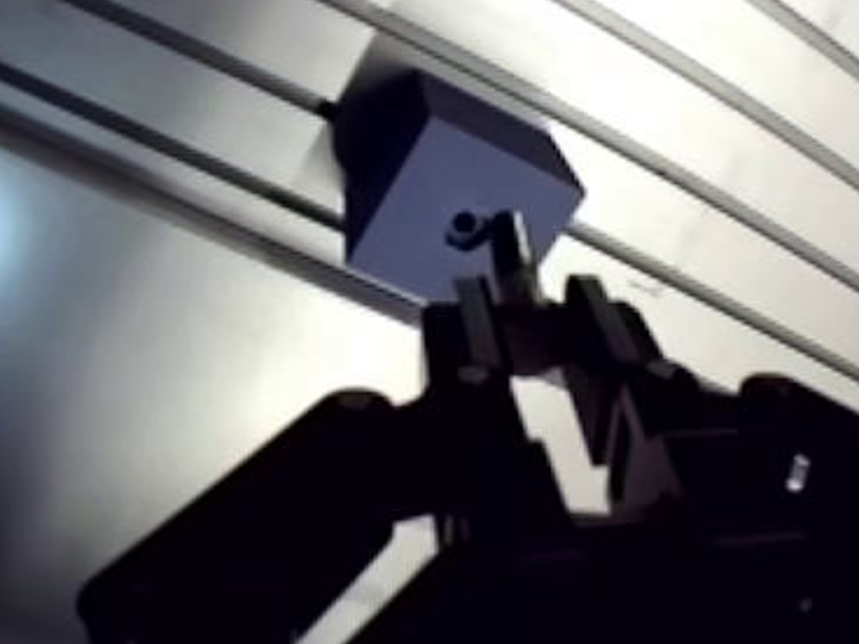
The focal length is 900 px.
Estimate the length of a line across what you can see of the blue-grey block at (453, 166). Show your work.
Actual size ≈ 9.0 cm
Edges: (397, 285), (484, 102)
Apparent size = √((484 − 397)² + (285 − 102)²) = 203 px
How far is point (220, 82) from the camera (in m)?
0.406
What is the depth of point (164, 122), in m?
0.413
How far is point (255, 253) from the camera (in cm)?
43.6
